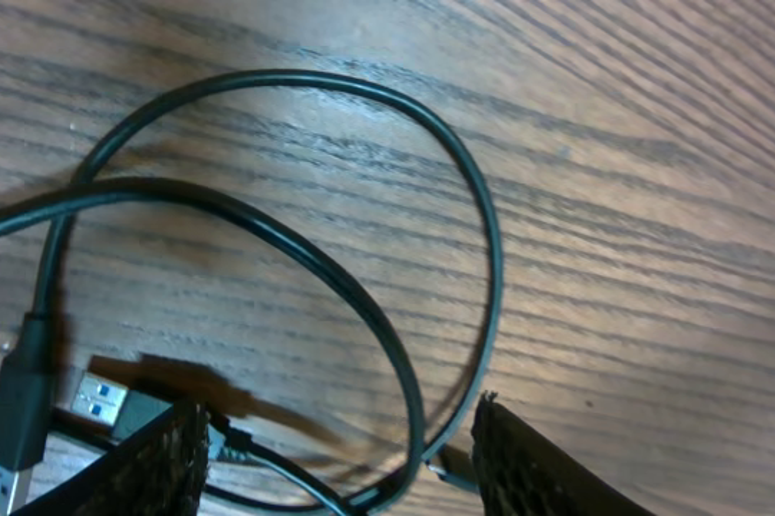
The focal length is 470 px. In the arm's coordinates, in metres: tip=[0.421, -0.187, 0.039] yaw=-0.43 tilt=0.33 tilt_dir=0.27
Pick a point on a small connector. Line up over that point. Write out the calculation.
Small connector: at (3, 488)
Going straight down, the gripper lands at: (305, 339)
Offset right in the image ≈ -0.078 m
Offset up in the image ≈ -0.028 m
Image right, in the arm's axes = (cos(yaw), sin(yaw)) = (cos(-0.43), sin(-0.43)) = (0.909, -0.417)
Image up, in the arm's axes = (-sin(yaw), cos(yaw)) = (0.417, 0.909)
Move = offset right · image right + offset up · image up = -0.078 · (0.909, -0.417) + (-0.028) · (0.417, 0.909) = (-0.083, 0.007) m
Target = tip + move = (0.421, -0.187) + (-0.083, 0.007) = (0.338, -0.180) m
Distance to move = √((-0.083)² + 0.007²) = 0.083 m
Already lined up (within 0.02 m)? 0.083 ≥ 0.02, so no
